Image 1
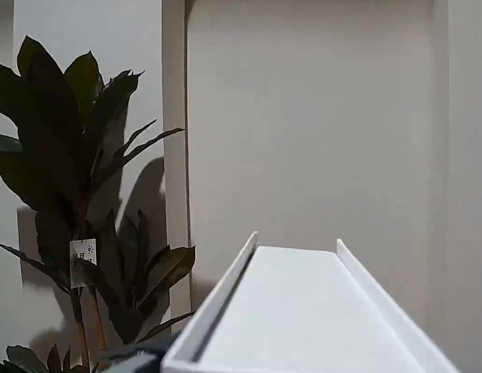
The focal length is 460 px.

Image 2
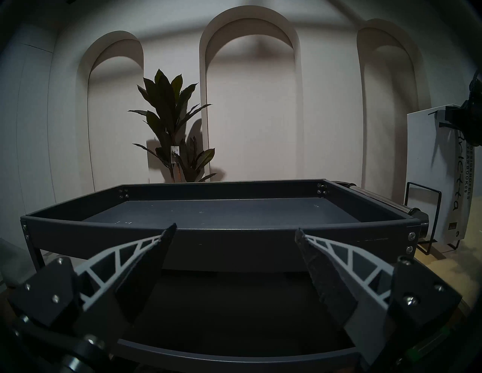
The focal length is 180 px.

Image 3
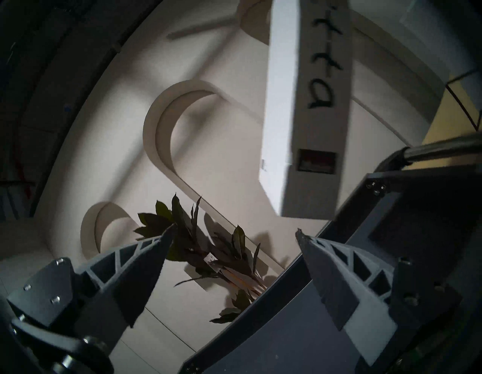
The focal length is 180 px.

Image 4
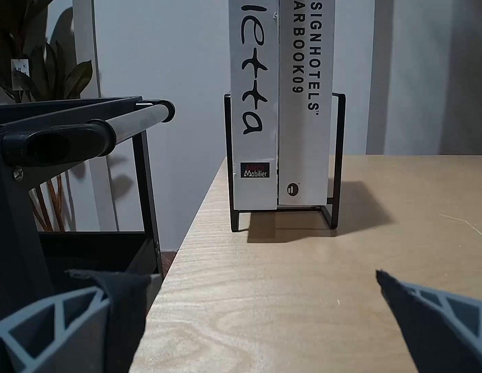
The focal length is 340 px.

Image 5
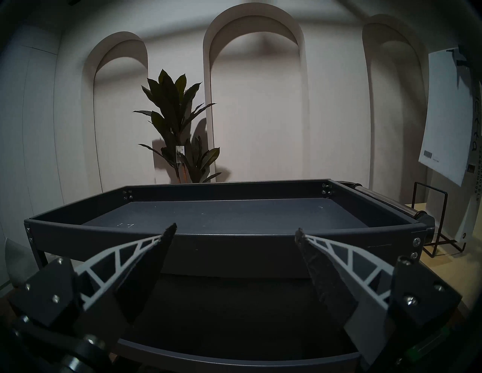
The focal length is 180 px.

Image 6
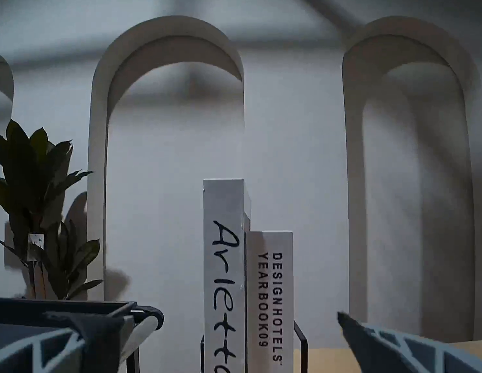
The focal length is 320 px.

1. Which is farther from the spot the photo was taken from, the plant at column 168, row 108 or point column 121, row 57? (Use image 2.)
Point column 121, row 57
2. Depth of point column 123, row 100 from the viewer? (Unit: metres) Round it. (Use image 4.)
0.5 meters
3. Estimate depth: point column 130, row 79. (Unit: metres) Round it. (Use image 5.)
1.6 meters
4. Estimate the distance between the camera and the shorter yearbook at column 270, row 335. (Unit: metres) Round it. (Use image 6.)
0.3 meters
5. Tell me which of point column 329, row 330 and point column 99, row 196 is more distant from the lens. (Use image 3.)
Point column 99, row 196
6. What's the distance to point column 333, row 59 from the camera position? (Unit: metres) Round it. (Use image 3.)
0.1 meters
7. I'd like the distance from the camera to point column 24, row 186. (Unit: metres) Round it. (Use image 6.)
1.3 meters
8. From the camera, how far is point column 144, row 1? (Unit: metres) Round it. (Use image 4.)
1.5 meters
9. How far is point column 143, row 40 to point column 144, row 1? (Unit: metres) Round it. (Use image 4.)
0.2 meters
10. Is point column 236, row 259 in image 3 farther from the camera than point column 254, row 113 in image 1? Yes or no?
No
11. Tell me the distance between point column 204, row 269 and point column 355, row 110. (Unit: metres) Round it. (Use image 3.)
1.5 meters
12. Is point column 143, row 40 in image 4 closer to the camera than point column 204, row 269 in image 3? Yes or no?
No
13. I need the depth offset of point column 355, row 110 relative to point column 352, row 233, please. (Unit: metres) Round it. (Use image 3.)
0.8 meters
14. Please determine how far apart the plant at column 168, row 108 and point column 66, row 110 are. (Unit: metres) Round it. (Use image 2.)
1.3 meters
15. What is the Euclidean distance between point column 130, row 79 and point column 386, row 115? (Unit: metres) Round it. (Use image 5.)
2.4 meters
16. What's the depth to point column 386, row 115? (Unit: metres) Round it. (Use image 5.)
1.4 meters
